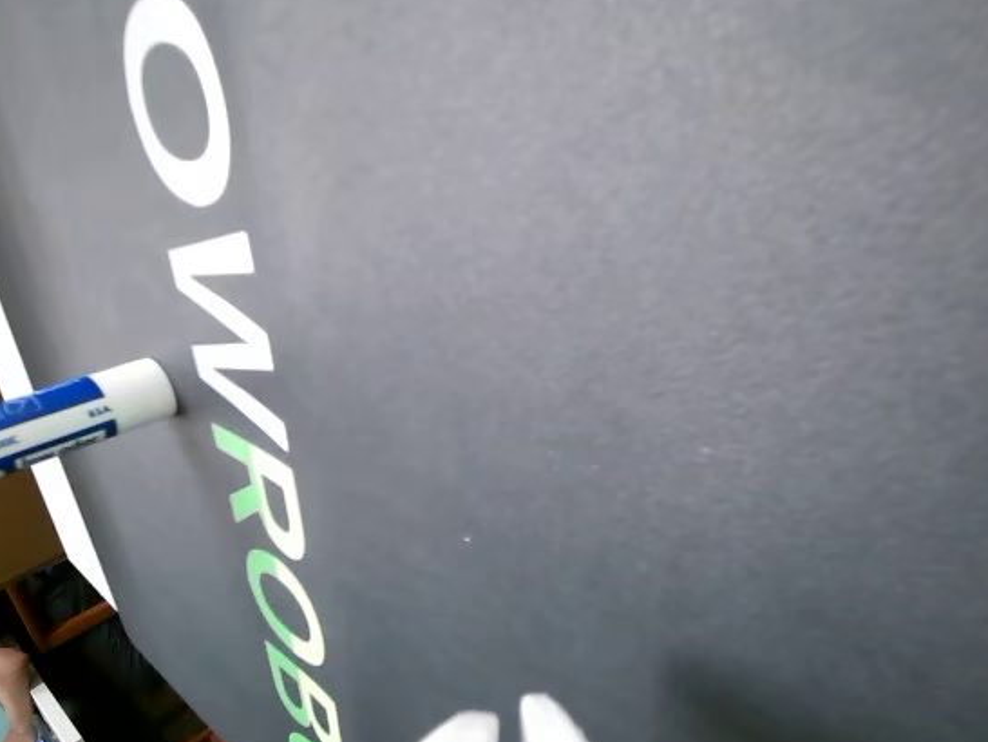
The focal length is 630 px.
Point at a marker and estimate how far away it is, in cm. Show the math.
Pixel: (42, 422)
Opposite edges: (22, 396), (44, 458)
Size in the image = √((44 - 22)² + (458 - 396)²) = 66 px
Actual size ≈ 1.6 cm
Depth = focal length · actual size / size in the image = 630 · 1.6 / 66 = 15.3 cm
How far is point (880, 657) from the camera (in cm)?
7.3
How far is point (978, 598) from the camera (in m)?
0.064
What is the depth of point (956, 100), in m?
0.051
